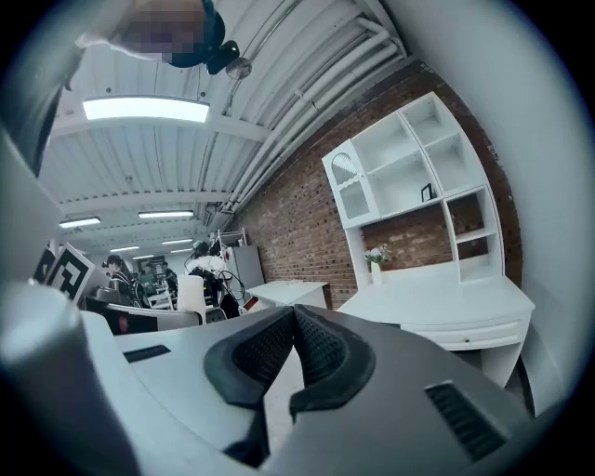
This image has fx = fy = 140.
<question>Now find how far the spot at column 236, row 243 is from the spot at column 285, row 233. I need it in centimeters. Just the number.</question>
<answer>140.2</answer>
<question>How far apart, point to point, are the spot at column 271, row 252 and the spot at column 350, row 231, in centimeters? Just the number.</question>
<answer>166.7</answer>
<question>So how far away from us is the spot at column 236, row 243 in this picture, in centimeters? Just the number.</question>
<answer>292.2</answer>
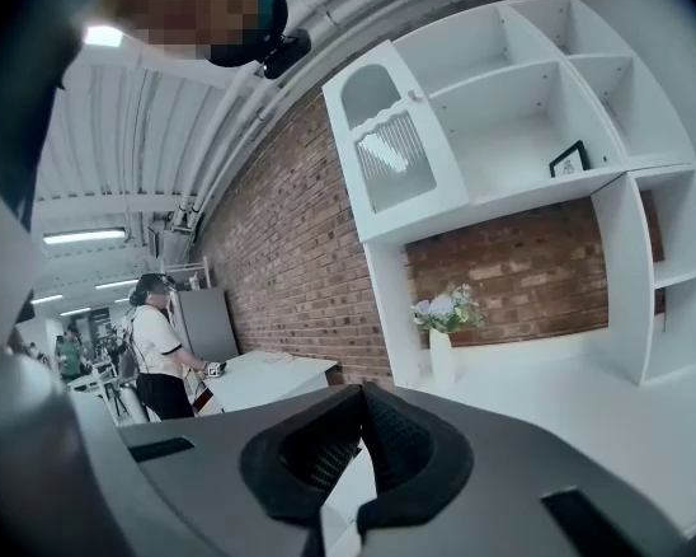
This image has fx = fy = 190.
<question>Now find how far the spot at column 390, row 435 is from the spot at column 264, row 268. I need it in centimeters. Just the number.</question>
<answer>157.0</answer>
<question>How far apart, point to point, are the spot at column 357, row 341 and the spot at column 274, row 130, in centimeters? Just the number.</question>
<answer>167.8</answer>
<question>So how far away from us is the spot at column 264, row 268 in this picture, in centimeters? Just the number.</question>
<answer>147.6</answer>
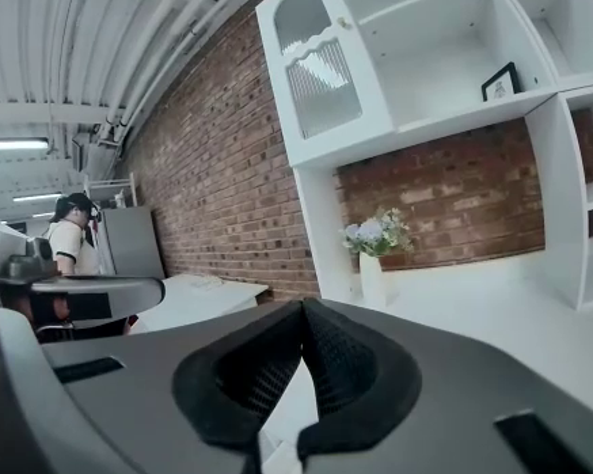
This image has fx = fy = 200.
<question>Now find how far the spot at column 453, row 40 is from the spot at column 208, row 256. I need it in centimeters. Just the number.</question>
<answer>183.5</answer>
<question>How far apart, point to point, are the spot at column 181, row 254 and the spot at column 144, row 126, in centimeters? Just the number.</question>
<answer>162.0</answer>
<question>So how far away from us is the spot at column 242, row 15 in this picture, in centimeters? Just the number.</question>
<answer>82.5</answer>
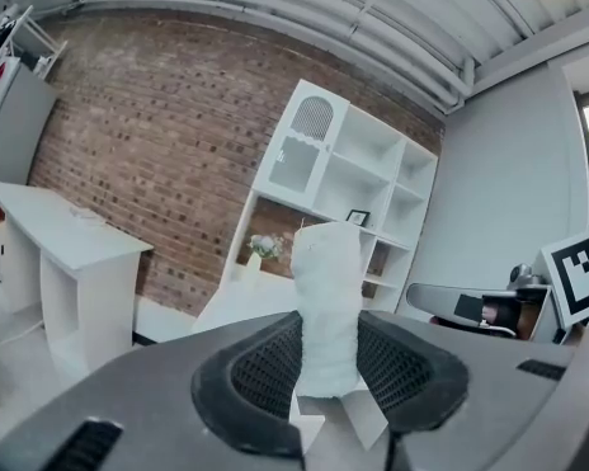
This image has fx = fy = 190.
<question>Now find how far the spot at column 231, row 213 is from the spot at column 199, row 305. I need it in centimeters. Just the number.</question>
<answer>64.1</answer>
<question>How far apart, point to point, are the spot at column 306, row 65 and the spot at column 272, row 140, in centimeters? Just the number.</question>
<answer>87.1</answer>
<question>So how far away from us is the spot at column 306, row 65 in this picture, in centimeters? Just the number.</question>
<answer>111.8</answer>
